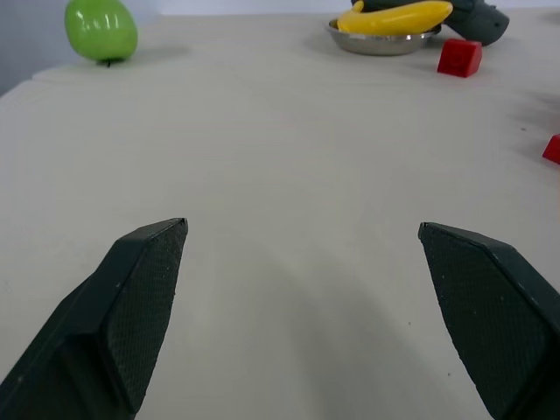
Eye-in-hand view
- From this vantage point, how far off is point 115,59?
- around 45.4 centimeters
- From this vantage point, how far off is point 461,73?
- around 36.9 centimeters
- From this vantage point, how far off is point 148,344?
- around 7.3 centimeters
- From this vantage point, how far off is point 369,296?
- around 14.6 centimeters
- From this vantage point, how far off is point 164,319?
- around 8.4 centimeters
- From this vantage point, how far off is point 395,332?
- around 13.1 centimeters
